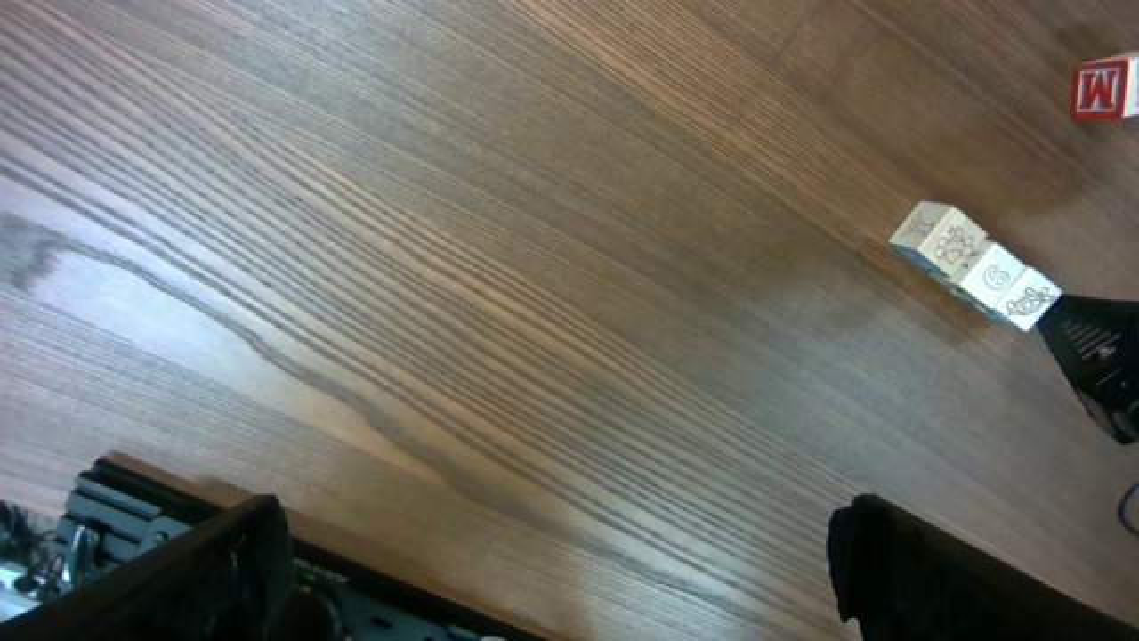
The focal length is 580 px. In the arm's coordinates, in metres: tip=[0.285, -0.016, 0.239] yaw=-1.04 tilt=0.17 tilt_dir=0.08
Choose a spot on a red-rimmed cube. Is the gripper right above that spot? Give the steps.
Red-rimmed cube: at (1106, 97)
Where the gripper would land: (535, 251)
Error right in the picture ≈ 0.314 m
Error up in the picture ≈ 0.090 m
Picture right, in the arm's axes = (cos(yaw), sin(yaw)) = (cos(-1.04), sin(-1.04)) = (0.506, -0.862)
Picture up, in the arm's axes = (-sin(yaw), cos(yaw)) = (0.862, 0.506)
Move = error right × picture right + error up × picture up = 0.314 × (0.506, -0.862) + 0.090 × (0.862, 0.506) = (0.236, -0.225) m
New position = tip + move = (0.285, -0.016) + (0.236, -0.225) = (0.521, -0.241) m
Distance to move = √(0.236² + (-0.225)²) = 0.326 m
Lined up (within 0.02 m)? 0.326 ≥ 0.02, so no
